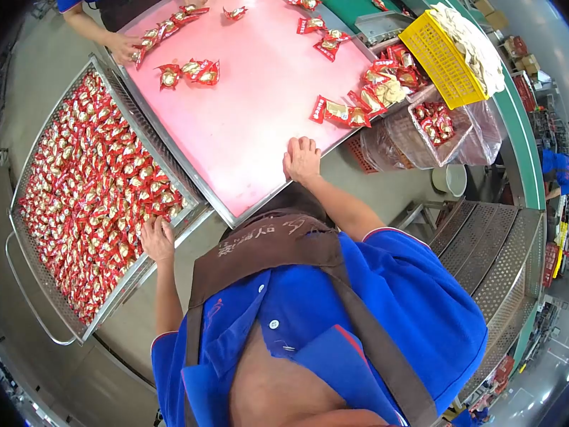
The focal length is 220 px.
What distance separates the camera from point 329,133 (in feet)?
2.22

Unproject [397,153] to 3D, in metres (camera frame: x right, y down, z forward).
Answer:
(0.588, -0.316, 1.008)

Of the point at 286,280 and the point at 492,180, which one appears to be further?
the point at 492,180

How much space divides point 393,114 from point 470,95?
0.41 meters

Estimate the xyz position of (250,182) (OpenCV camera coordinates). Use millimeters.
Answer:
(-104, -94, 662)

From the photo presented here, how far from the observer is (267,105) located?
64.5 centimetres

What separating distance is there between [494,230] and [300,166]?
1.04m

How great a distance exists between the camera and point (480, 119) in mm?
894

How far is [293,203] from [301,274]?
1.484 ft

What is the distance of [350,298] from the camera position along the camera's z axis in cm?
17.7

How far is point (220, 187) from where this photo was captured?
0.65 metres

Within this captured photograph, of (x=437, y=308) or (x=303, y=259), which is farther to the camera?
(x=303, y=259)

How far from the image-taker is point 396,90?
2.136 feet

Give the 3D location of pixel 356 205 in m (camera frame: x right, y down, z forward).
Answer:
(0.130, -0.015, 0.380)

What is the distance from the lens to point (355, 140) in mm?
1309

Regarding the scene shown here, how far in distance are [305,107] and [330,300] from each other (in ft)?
2.10

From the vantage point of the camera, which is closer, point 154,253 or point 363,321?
point 363,321

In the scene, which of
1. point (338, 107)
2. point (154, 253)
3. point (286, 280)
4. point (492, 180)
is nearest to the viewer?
point (286, 280)

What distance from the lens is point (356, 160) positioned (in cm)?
145.6

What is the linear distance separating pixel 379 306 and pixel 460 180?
6.840ft

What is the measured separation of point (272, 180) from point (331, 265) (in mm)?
488

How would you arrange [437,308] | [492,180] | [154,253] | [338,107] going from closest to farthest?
[437,308]
[154,253]
[338,107]
[492,180]

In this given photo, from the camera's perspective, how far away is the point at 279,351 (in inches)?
5.55
